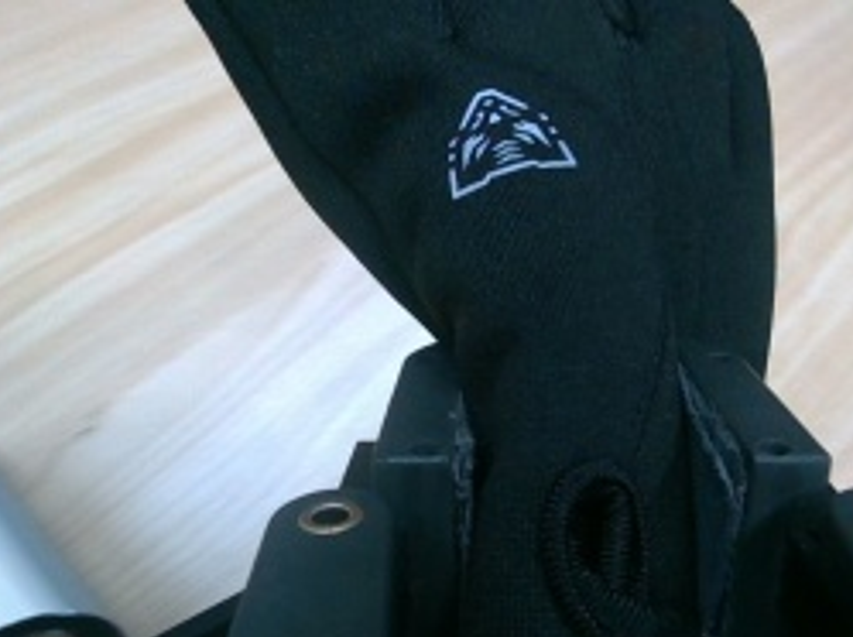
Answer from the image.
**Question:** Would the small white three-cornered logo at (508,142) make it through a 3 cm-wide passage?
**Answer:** Yes.

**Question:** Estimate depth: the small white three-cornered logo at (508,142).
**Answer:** 10 cm.

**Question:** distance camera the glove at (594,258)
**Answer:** 9 cm.

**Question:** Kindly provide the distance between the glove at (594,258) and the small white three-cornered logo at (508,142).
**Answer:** 2 cm.

